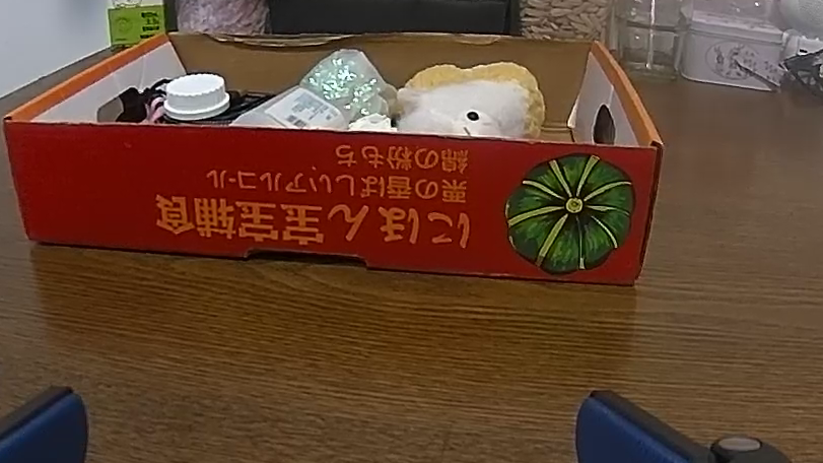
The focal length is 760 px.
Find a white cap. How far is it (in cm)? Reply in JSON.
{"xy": [194, 94], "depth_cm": 46.2}
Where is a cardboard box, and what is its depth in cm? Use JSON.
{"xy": [561, 204], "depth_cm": 33.9}
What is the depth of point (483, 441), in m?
0.261
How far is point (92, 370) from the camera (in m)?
0.305
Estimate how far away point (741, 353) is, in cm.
29.6
